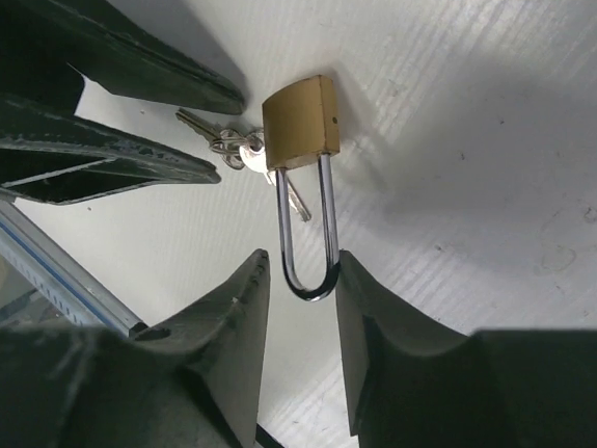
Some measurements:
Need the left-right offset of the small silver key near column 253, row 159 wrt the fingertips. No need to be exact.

From here, 2 cm to the left.

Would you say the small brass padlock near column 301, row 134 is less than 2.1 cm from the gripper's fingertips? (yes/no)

no

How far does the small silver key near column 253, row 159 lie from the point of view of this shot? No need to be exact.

Estimated at 17 cm.

